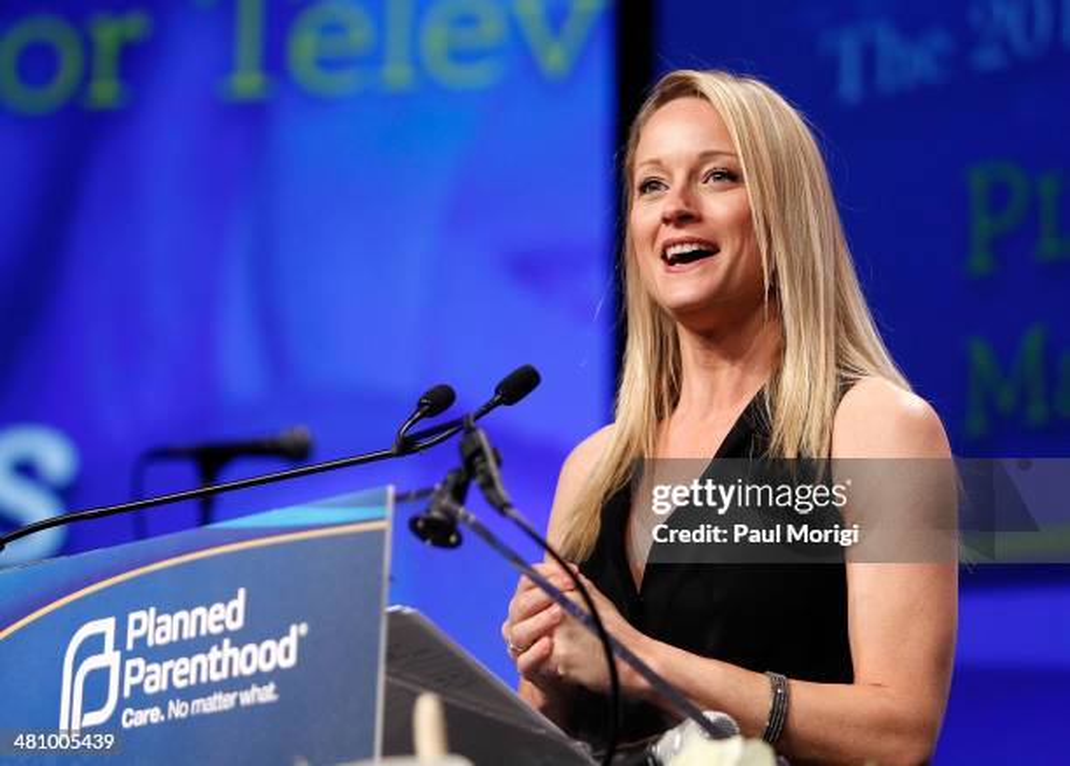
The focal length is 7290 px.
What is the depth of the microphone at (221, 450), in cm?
628.1
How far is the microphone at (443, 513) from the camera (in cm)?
523.1
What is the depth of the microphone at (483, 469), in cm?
526.1
